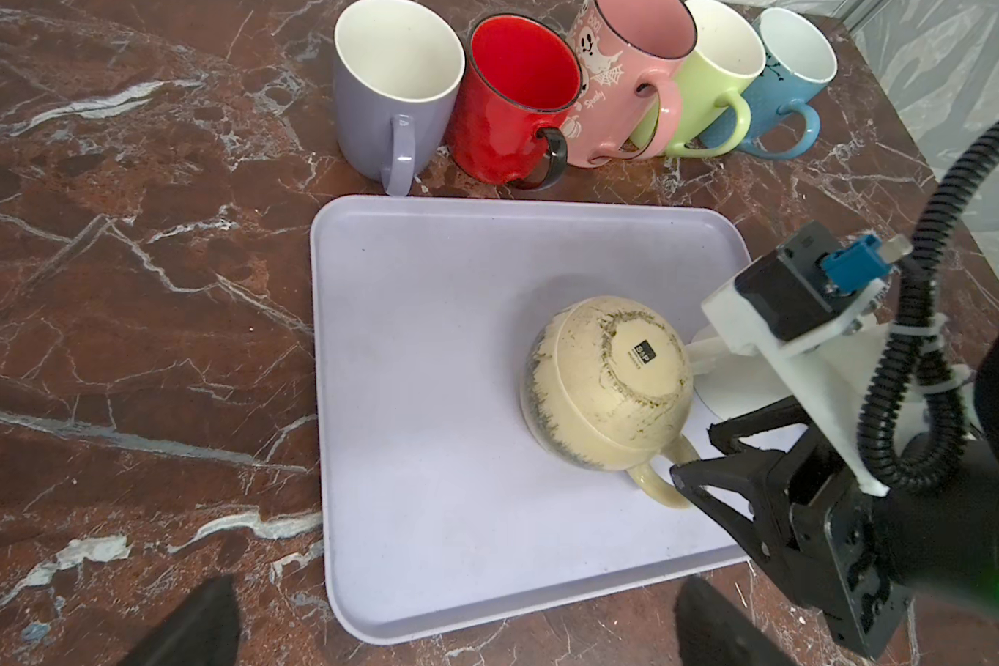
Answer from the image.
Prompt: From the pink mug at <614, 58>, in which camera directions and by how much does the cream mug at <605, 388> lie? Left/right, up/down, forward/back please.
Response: left 3.0cm, then down 21.0cm, then back 7.9cm

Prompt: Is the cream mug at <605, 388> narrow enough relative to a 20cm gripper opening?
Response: yep

